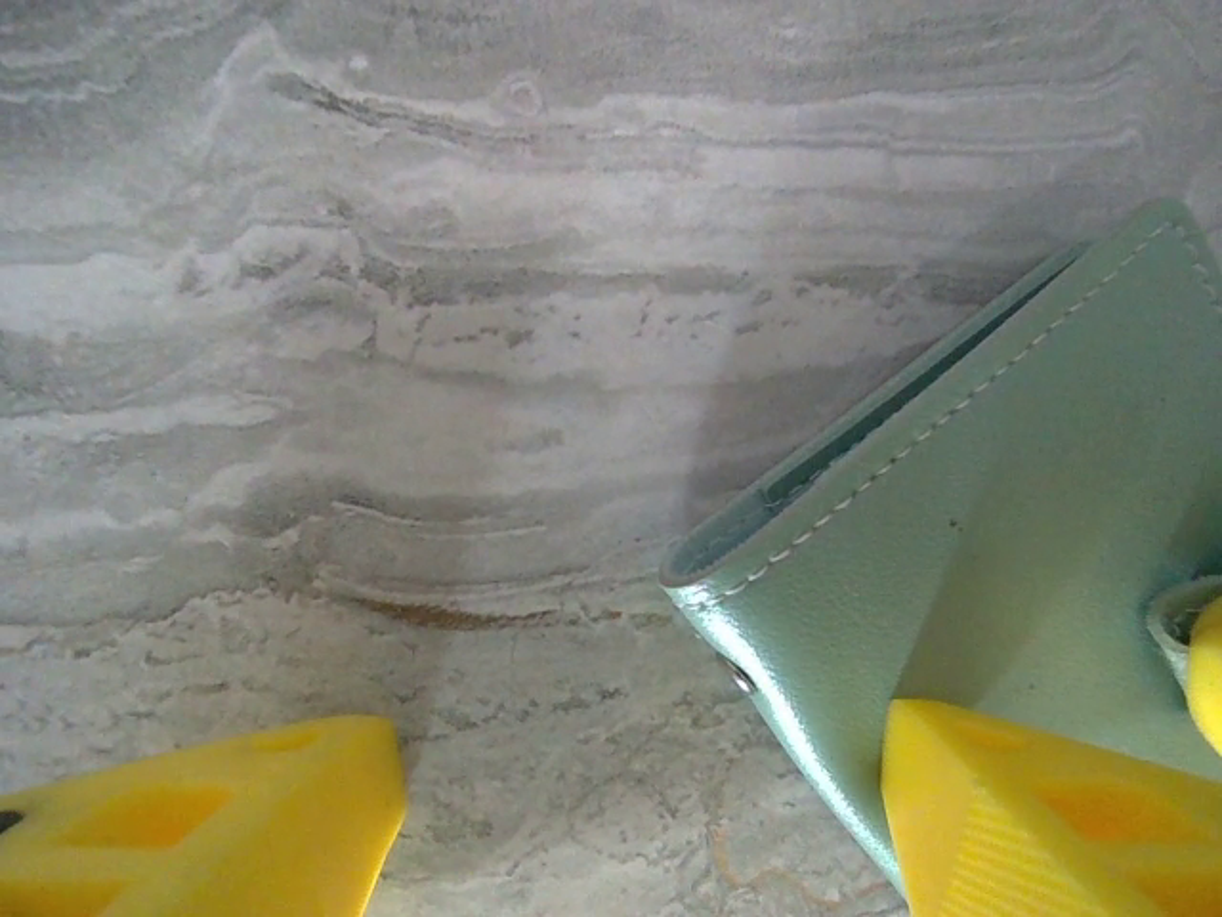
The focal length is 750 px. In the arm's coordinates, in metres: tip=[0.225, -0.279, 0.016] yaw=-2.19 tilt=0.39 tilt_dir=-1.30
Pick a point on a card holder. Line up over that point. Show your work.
Card holder: pixel (969, 545)
Going straight down, the gripper lands at: (620, 721)
Error right in the picture ≈ 0.039 m
Error up in the picture ≈ 0.025 m
Picture right, in the arm's axes = (cos(yaw), sin(yaw)) = (cos(-2.19), sin(-2.19)) = (-0.580, -0.814)
Picture up, in the arm's axes = (-sin(yaw), cos(yaw)) = (0.814, -0.580)
Move = error right · picture right + error up · picture up = 0.039 · (-0.580, -0.814) + 0.025 · (0.814, -0.580) = (-0.002, -0.046) m
New position = tip + move = (0.225, -0.279) + (-0.002, -0.046) = (0.223, -0.325) m
Length of the move = √((-0.002)² + (-0.046)²) = 0.046 m
Lined up before moving (within 0.02 m)? 0.046 ≥ 0.02, so no
